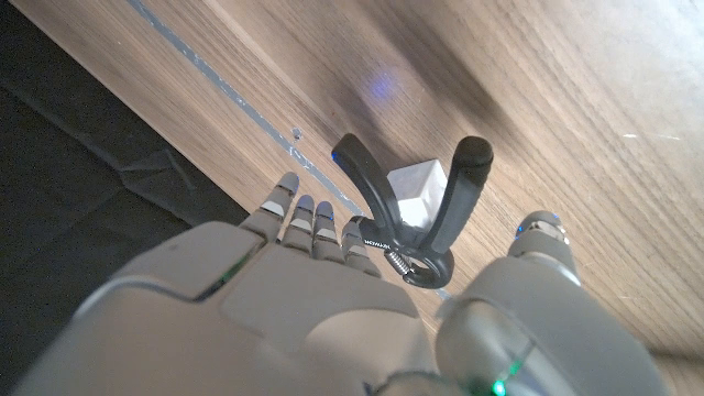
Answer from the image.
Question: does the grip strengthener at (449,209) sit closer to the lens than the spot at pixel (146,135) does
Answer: yep

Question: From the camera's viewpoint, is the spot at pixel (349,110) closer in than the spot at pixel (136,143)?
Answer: yep

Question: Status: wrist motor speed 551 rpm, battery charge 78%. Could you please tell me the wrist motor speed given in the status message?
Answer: The wrist motor speed is 551 rpm.

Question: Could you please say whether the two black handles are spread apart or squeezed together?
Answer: The two black handles are spread apart.

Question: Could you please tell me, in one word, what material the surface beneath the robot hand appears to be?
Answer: Wood.

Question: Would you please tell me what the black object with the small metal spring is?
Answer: It is a hand grip strengthener.

